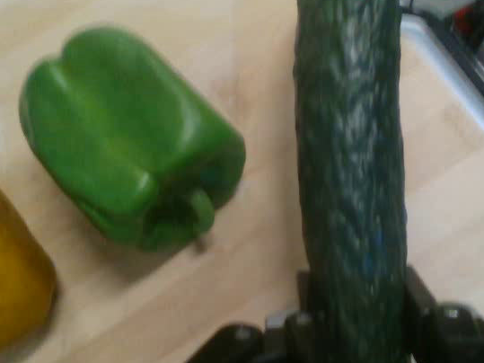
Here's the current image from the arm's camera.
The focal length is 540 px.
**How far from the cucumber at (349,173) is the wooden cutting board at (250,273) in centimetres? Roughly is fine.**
10 cm

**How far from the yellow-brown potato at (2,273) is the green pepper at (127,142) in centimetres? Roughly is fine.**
7 cm

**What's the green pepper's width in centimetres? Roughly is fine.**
6 cm

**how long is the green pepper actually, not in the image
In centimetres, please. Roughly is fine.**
9 cm

